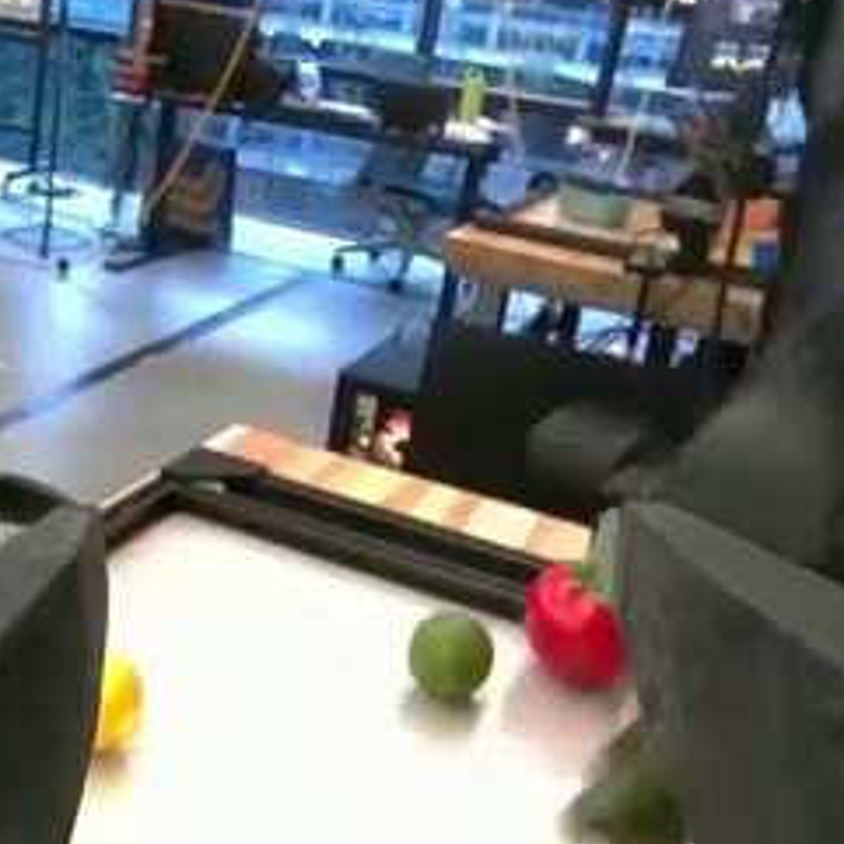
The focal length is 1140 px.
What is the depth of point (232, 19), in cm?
449.1
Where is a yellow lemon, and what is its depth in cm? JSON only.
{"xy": [131, 688], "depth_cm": 53.4}
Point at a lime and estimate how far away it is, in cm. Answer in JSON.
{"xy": [450, 646], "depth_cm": 61.8}
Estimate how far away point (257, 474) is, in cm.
85.4
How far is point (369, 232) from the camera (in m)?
5.058
